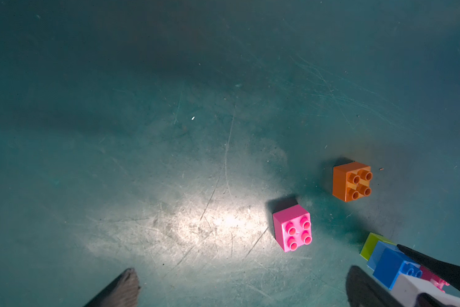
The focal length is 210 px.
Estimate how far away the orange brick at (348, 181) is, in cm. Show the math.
True size ≈ 3.7 cm
Endpoints: (332, 181), (369, 182)
Size in pixels = sqrt((369 - 332)^2 + (182 - 181)^2) = 37 px
Distance from the camera = focal length * true size / size in pixels = 210 * 3.7 / 37 = 21.0 cm
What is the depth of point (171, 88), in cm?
15.4
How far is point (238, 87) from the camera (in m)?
0.17
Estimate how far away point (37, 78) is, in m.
0.13
